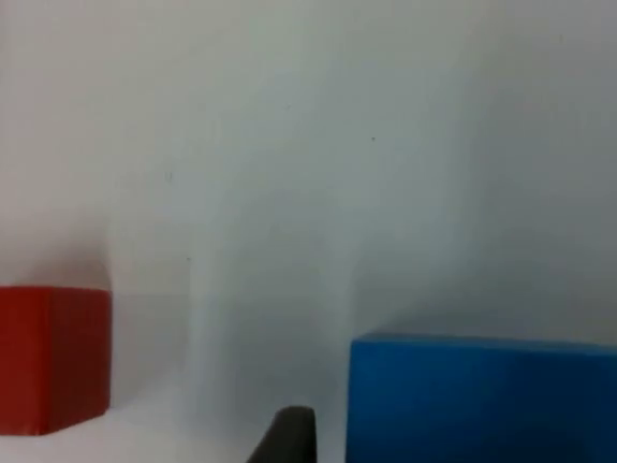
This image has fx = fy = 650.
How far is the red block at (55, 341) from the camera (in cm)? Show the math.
Actual span ~ 2.9 cm
Opposite edges: (55, 288), (55, 430)
Span in the image = 430 - 288 = 142 px
Depth = focal length * actual span / span in the image = 650 * 2.9 / 142 = 13.3 cm
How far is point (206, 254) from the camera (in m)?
0.160
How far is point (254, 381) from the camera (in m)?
0.157
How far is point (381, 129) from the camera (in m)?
0.159
